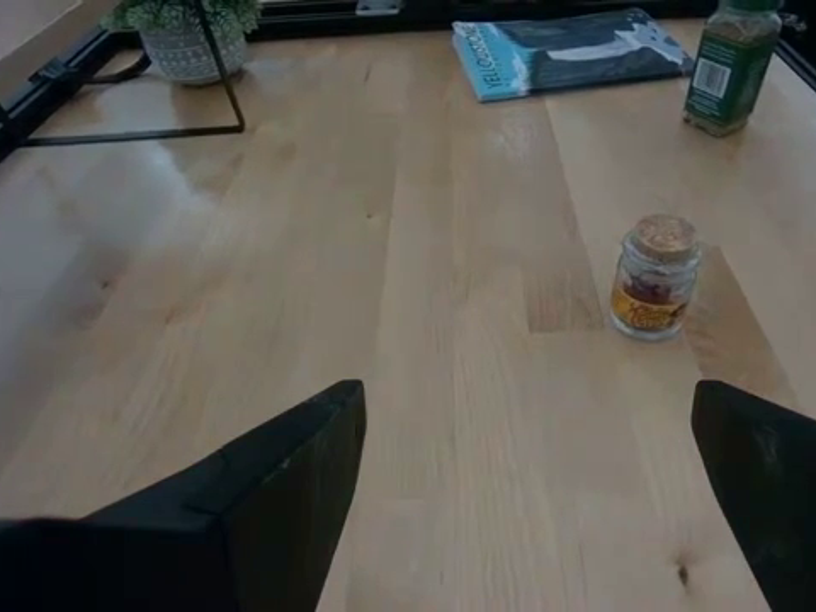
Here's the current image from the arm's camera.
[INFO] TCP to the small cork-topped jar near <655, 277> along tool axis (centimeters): 16
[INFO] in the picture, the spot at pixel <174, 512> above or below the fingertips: below
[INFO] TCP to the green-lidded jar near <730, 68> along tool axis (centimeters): 35
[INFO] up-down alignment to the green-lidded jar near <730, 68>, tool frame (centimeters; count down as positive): -9
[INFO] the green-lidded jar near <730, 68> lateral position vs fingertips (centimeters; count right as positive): 18
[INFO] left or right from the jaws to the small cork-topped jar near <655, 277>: right
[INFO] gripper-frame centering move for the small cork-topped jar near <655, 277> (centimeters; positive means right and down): 7, 2
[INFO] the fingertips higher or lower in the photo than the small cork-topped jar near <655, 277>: lower
